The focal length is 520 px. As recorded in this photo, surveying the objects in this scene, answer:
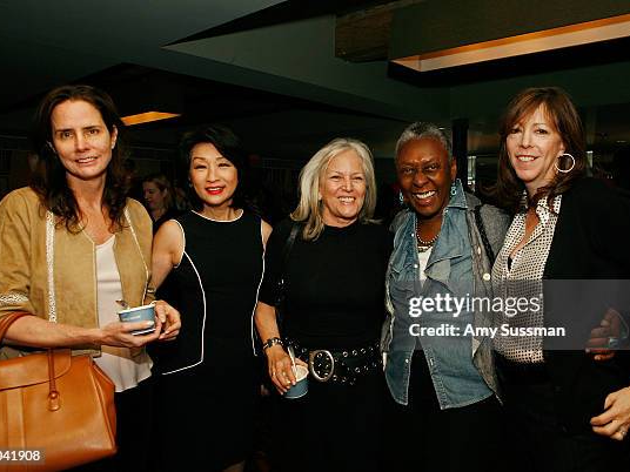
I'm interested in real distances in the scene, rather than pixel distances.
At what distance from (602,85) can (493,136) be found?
14.0 ft

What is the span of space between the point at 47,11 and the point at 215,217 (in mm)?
2206

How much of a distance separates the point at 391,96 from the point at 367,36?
1.74 metres

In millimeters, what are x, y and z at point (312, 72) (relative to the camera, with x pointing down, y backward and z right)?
(-1635, -5171, -28)

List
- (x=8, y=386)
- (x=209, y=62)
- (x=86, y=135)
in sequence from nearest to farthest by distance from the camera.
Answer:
(x=8, y=386) < (x=86, y=135) < (x=209, y=62)

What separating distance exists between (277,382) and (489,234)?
0.92m

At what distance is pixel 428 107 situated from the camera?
23.1 ft

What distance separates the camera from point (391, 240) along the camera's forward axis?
2.11 meters

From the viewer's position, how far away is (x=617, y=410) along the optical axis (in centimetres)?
136

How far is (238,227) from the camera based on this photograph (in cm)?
206

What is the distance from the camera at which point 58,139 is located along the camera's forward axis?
62.5 inches

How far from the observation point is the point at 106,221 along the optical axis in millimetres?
1710

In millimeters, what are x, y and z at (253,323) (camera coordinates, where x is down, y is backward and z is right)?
(338, -2007, -237)

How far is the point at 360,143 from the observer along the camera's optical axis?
81.1 inches

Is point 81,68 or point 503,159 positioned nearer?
point 503,159

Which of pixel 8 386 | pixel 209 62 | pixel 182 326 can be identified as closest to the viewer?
pixel 8 386

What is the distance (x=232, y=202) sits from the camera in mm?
2087

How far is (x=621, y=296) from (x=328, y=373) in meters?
0.99

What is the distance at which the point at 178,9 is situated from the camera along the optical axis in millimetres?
3251

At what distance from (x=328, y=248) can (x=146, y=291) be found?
0.68 metres

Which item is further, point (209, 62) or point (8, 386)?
point (209, 62)

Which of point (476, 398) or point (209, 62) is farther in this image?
point (209, 62)

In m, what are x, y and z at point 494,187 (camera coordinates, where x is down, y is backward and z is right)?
(-0.18, -1.89, 0.66)
